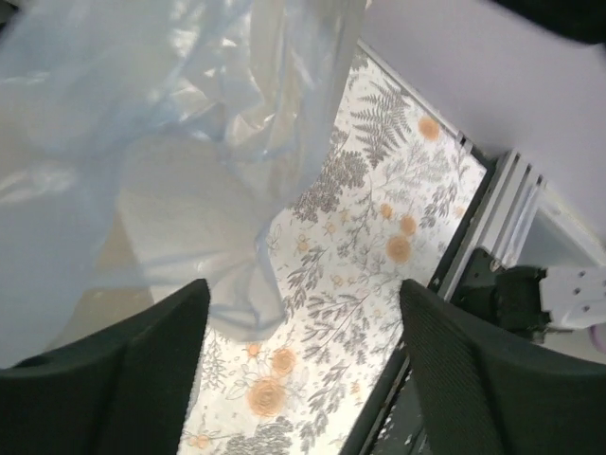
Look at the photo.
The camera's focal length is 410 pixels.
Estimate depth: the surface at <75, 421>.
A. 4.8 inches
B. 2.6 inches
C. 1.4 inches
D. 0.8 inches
B
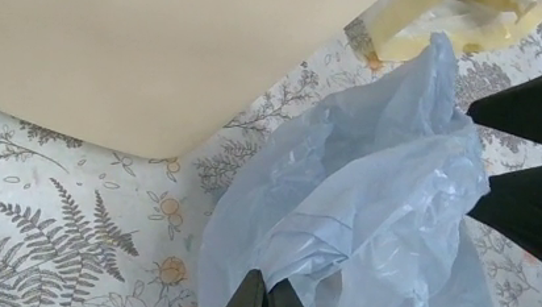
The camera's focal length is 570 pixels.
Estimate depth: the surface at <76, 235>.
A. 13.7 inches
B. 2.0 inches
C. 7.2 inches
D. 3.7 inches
A
